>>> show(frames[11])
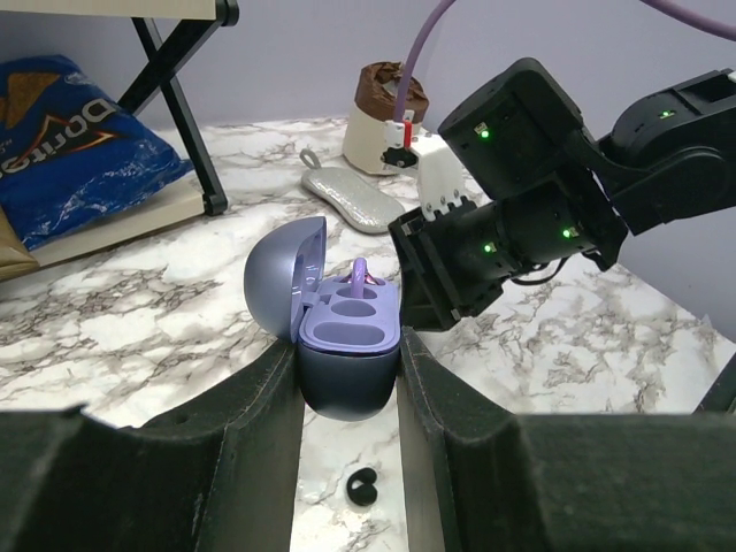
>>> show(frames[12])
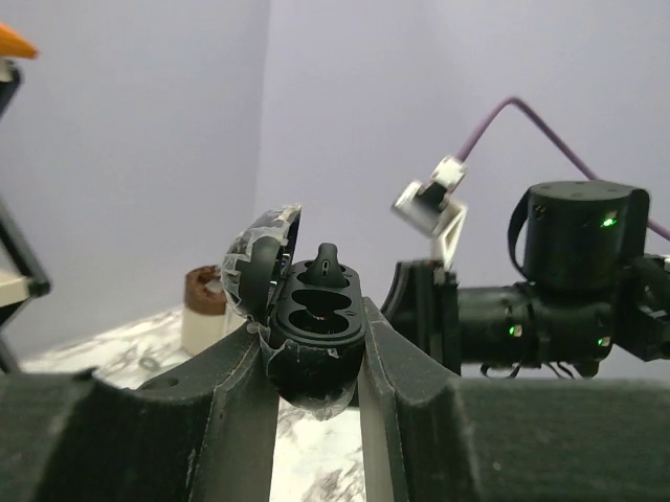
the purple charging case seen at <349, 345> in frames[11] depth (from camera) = 11.5 centimetres.
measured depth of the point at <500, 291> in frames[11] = 38.6 centimetres.
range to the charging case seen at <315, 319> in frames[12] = 10.8 centimetres.
